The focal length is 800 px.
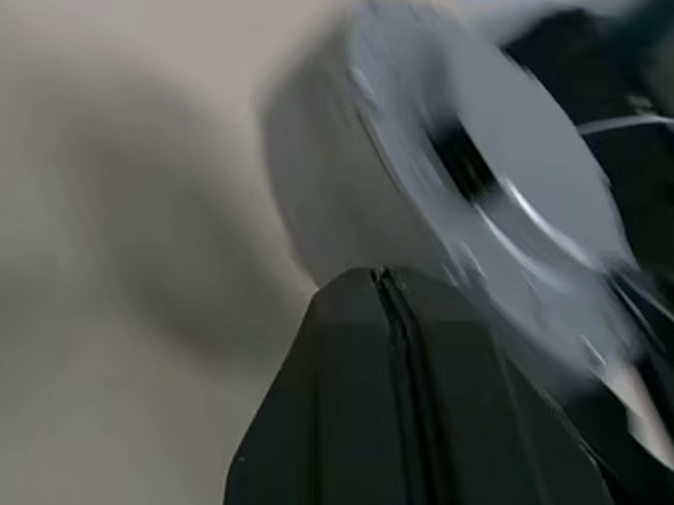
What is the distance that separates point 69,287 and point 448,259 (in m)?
0.107

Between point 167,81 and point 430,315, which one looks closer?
point 430,315

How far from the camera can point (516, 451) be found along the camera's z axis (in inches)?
2.50

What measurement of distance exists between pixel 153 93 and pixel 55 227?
0.232 feet

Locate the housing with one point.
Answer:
[476,175]

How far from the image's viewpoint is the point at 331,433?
0.211 ft

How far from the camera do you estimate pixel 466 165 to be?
4.74 inches

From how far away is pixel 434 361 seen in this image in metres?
0.071

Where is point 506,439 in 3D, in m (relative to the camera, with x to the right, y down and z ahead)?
(0.014, 0.015, 0.064)

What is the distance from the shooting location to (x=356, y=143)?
0.111 m

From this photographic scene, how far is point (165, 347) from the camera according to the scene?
7.73 inches

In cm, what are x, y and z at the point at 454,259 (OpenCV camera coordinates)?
(1.5, 0.1, 10.5)

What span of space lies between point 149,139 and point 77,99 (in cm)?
2.6

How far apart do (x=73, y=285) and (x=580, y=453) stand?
14.1 cm

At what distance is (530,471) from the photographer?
6.2cm

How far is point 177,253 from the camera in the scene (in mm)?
216
